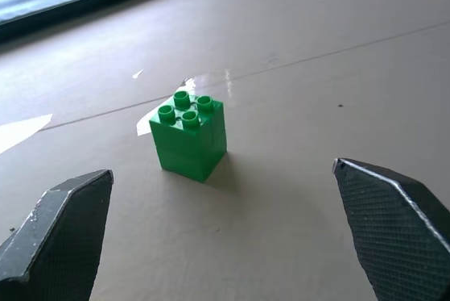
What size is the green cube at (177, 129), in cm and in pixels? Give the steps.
Actual span ~ 4.9 cm
Endpoints: (150, 119), (226, 147)
Span in pixels = sqrt((226 - 150)**2 + (147 - 119)**2) = 81 px
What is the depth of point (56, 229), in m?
0.066
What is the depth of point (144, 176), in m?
0.193
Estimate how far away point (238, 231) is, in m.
0.154
